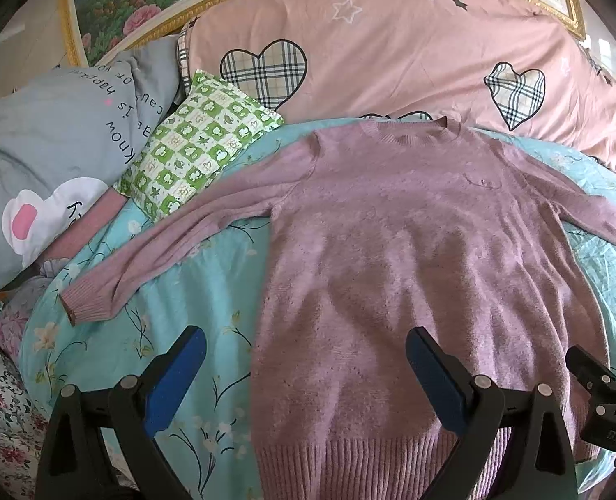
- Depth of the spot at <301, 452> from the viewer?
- 140 mm.
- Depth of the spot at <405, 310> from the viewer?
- 221 mm.
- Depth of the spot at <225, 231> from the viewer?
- 357 mm.
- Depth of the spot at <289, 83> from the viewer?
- 463 mm.
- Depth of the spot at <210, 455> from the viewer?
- 142 mm.
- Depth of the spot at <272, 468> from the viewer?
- 136 mm.
